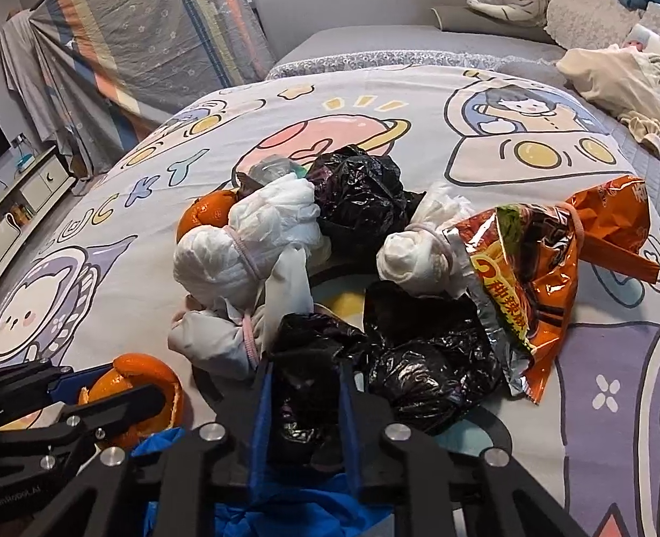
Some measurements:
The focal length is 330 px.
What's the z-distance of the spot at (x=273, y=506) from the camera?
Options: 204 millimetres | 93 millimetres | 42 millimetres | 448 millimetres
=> 93 millimetres
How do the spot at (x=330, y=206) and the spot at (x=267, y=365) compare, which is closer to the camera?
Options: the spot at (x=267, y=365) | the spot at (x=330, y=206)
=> the spot at (x=267, y=365)
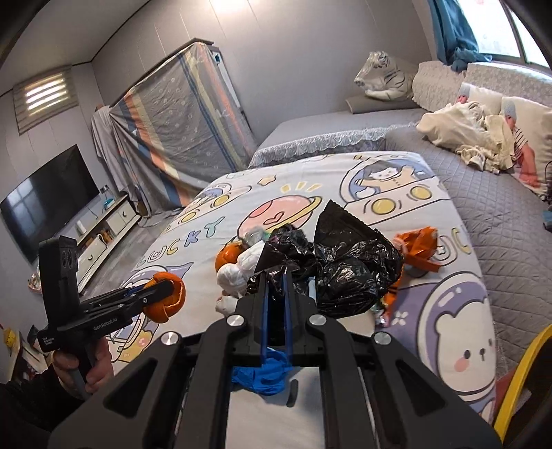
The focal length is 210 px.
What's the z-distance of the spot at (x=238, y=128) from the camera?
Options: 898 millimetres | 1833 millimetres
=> 1833 millimetres
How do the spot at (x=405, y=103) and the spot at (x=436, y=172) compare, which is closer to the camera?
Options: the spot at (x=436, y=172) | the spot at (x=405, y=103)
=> the spot at (x=436, y=172)
